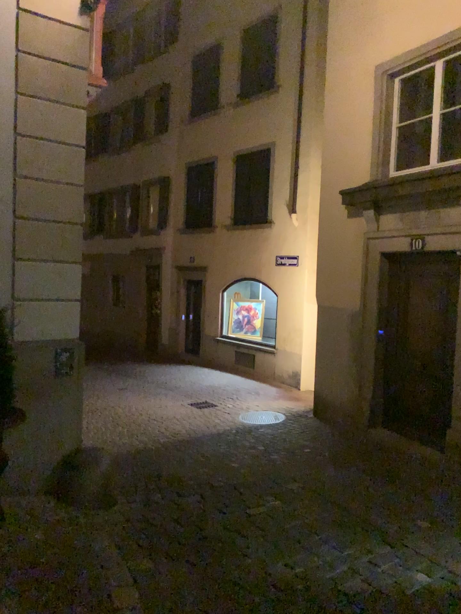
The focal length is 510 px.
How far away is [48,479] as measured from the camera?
4.11 metres

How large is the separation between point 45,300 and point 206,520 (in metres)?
2.14

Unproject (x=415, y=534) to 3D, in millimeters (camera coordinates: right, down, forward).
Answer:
(1363, 1722, 3746)

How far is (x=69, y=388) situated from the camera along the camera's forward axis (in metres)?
4.27

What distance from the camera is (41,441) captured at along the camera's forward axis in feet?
13.2

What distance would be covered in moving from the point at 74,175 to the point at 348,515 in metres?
3.51

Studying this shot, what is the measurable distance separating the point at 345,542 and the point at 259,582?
2.78ft

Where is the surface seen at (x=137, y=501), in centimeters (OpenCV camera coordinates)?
(-78, 168, 428)

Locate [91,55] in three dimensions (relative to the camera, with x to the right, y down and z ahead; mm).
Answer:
(-1127, -2000, 4164)

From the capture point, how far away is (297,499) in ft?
14.4

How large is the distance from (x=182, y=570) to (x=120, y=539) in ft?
1.97

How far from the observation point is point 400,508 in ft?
13.7

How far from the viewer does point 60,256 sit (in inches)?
164

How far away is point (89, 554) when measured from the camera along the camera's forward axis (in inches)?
130

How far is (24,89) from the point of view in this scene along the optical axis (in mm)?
3883

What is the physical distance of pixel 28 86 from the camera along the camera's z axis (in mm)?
3902
